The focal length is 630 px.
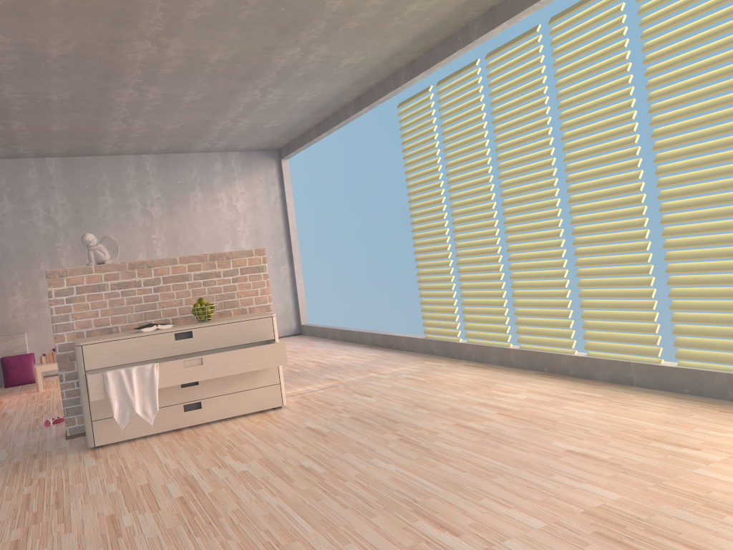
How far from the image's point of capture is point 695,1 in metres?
3.01

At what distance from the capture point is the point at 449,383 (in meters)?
4.25

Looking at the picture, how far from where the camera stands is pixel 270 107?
244 inches

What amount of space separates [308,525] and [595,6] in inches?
122

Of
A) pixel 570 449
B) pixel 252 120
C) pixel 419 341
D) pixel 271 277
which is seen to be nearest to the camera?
pixel 570 449

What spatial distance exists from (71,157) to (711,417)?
697 centimetres

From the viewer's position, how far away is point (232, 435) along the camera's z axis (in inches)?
139

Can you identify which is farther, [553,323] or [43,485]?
[553,323]

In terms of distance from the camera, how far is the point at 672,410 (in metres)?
3.02

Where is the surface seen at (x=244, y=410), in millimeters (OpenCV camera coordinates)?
(-762, 847, 3964)

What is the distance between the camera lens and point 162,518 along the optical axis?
2418 mm

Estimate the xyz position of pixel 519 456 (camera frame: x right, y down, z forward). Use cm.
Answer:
(63, 75, 263)

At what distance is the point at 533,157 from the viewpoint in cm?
413

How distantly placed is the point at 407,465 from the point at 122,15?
3.00 m

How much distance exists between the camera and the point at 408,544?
6.41 feet

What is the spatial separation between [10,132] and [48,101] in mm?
1124

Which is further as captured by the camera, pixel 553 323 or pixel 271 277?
pixel 271 277

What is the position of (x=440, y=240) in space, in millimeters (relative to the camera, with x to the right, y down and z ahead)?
(610, -280, 5230)

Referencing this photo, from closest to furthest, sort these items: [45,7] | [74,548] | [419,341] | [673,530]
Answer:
[673,530] < [74,548] < [45,7] < [419,341]

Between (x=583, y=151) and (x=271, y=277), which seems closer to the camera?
(x=583, y=151)

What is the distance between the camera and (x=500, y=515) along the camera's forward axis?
2086 mm

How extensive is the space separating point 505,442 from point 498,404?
70 cm

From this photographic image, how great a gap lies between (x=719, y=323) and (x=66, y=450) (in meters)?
3.59
